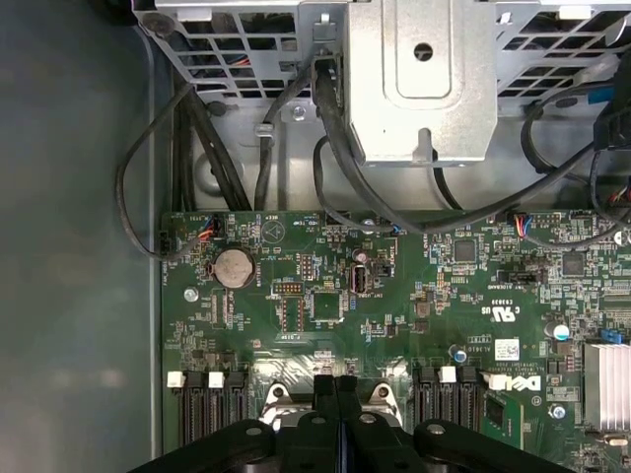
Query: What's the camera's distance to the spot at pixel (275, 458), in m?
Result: 0.103 m
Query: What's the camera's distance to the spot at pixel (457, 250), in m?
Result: 0.208 m
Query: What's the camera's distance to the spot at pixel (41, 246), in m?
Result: 0.121 m
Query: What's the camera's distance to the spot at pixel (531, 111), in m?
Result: 0.203 m
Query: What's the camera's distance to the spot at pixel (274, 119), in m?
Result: 0.223 m
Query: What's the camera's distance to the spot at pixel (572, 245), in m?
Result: 0.205 m
